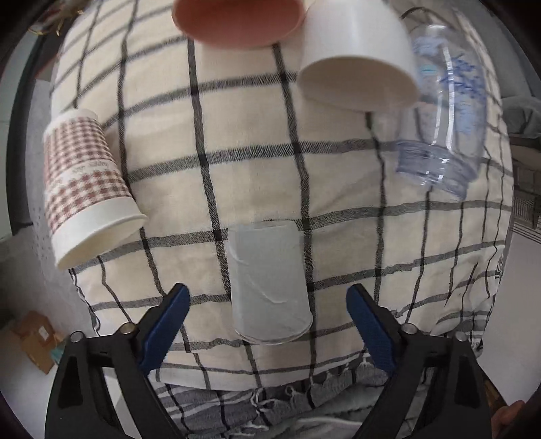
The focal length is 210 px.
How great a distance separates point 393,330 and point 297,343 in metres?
0.122

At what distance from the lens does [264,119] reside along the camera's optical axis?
0.118m

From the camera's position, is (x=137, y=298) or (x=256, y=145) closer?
(x=256, y=145)

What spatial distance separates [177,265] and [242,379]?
0.485ft

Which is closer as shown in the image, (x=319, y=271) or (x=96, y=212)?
(x=96, y=212)

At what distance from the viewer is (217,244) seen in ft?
0.457

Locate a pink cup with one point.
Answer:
(236, 17)

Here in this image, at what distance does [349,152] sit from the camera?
12.4 cm

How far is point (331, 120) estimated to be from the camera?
11.8 centimetres

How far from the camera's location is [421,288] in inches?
6.26

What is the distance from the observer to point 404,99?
7.7cm

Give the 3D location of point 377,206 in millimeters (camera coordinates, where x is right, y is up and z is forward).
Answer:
(79, 17, 135)

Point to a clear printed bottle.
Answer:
(446, 118)

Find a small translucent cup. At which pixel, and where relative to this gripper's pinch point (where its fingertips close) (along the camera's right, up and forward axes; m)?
[269,283], offset (0.001, 0.008, -0.029)

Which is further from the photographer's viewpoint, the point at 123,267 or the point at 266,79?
the point at 123,267

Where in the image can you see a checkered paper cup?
[84, 189]

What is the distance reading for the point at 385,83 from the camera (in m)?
0.069

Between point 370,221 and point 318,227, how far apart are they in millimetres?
40

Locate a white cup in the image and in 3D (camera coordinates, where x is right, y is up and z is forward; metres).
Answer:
(358, 64), at (0.038, 0.070, 0.061)

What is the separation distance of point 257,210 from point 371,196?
0.081 meters

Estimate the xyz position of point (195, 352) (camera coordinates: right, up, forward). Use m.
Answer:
(-0.071, -0.120, 0.168)

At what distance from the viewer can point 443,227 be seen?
0.466 feet

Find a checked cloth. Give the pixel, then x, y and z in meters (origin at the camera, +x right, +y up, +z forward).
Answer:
(338, 209), at (0.048, 0.014, 0.135)
